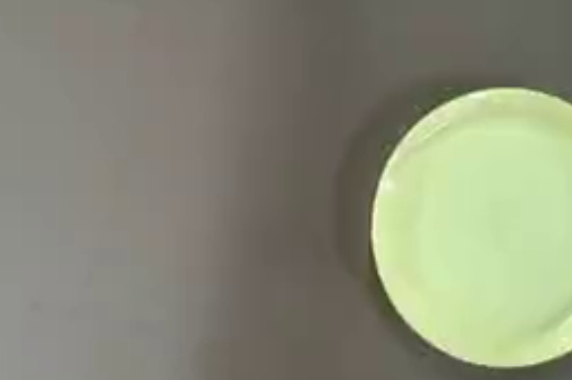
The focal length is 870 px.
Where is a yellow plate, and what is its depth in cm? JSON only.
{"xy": [508, 220], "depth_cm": 59.0}
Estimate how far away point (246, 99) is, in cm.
58.5
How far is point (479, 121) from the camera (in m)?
0.585
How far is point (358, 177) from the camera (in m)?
0.589
